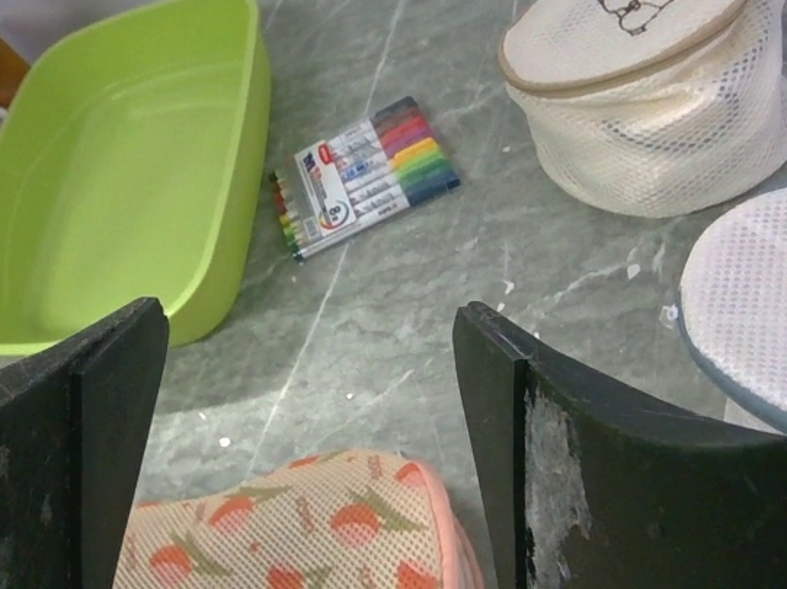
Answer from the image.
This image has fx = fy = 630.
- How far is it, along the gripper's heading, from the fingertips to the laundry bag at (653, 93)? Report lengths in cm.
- Close to 20.0 cm.
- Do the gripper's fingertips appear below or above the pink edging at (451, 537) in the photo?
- The gripper's fingertips appear above the pink edging at (451, 537) in the photo.
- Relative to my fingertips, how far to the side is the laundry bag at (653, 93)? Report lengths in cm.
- 18.1 cm to the right.
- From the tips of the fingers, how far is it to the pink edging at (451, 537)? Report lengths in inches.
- That's about 8.4 in.
